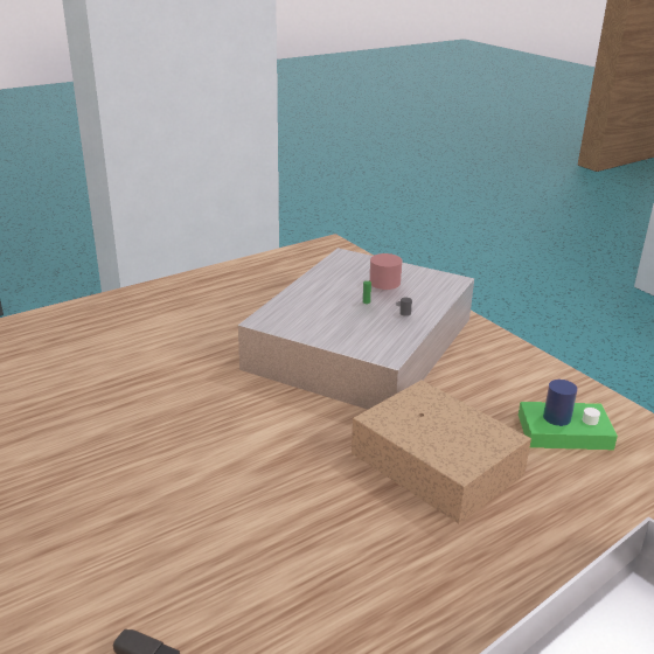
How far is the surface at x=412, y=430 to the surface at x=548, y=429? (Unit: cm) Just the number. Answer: 13
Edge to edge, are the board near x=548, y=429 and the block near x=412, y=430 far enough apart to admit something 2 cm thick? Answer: yes
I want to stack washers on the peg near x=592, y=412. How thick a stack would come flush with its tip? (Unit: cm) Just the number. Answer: 1
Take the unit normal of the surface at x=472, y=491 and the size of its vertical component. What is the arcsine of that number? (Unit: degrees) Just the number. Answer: 0
